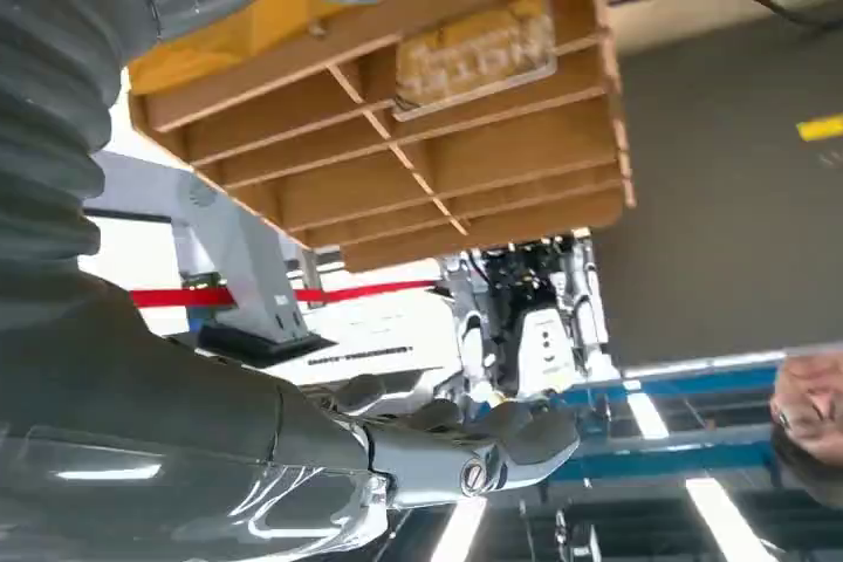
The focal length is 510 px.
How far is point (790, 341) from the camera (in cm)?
27.9
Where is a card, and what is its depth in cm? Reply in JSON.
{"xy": [475, 55], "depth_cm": 16.3}
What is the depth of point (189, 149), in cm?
25.3
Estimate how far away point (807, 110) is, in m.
0.321
